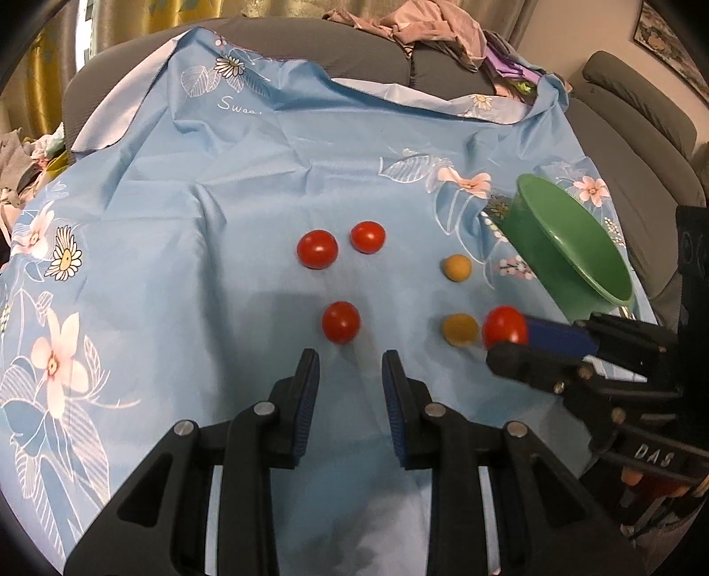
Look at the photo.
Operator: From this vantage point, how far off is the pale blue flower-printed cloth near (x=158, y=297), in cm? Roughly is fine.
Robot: About 16 cm.
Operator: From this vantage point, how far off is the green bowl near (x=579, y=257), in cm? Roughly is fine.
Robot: About 31 cm.
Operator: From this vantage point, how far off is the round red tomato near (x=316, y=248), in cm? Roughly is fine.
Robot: About 20 cm.
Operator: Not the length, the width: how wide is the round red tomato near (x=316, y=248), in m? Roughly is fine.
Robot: About 0.03 m.
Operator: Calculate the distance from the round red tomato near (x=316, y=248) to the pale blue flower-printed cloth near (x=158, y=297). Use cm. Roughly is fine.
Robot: About 13 cm.
